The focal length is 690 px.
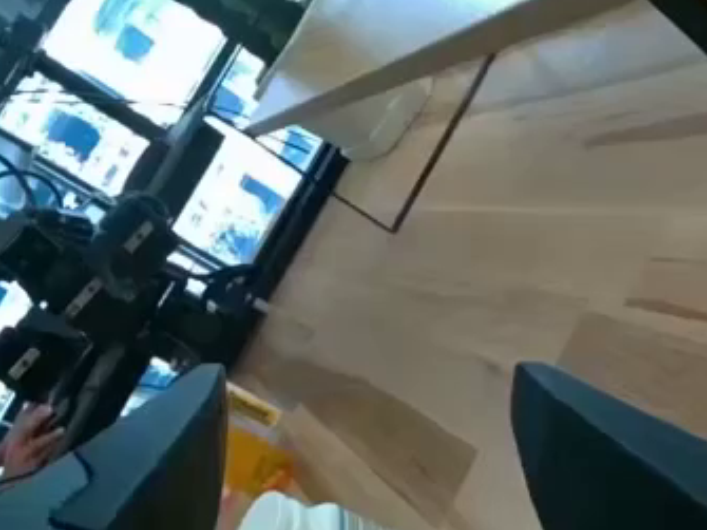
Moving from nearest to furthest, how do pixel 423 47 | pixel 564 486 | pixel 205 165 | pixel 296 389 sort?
pixel 564 486
pixel 423 47
pixel 296 389
pixel 205 165

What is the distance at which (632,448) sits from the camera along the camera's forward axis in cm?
7.6

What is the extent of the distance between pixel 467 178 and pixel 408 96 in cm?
21.2

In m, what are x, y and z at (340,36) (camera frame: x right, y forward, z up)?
(-0.008, 0.384, 0.128)

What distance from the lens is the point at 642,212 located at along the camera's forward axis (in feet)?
1.133

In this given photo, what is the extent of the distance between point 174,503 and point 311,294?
59.7 cm

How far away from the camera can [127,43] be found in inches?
98.74

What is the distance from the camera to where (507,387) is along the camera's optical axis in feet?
1.164

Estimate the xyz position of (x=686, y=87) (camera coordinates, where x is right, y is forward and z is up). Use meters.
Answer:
(0.176, 0.371, 0.094)

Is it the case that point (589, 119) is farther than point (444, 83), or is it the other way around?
point (444, 83)

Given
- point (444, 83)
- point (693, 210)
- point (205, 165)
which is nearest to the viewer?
point (693, 210)

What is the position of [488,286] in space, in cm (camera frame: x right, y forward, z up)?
(8.2, 42.2, -1.3)

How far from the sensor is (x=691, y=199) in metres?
0.323

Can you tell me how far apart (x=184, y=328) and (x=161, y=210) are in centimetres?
15.8

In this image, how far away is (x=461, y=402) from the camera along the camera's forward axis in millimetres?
379

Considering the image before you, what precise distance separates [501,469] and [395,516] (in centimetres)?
7.7

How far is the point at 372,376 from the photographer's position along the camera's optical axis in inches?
18.84

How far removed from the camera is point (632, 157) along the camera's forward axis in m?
0.376

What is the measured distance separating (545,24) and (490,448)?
0.218 metres

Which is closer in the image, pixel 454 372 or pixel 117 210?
pixel 454 372

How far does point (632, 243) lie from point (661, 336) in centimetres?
6.1

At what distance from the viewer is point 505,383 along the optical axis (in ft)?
1.177

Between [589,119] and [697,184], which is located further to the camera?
[589,119]
